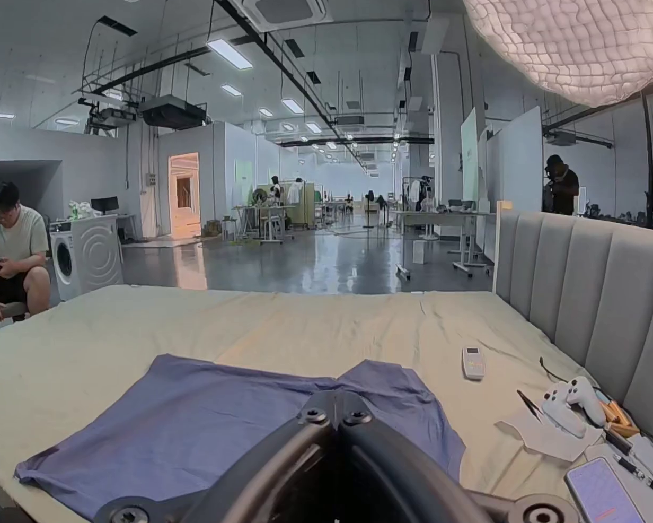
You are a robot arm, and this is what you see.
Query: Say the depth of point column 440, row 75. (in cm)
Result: 526.8 cm.
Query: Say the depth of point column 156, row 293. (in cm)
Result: 127.0 cm.
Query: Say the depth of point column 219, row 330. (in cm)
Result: 87.4 cm.
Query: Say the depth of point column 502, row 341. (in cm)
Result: 72.6 cm.
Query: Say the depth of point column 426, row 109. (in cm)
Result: 669.7 cm.
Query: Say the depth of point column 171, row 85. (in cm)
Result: 622.9 cm.
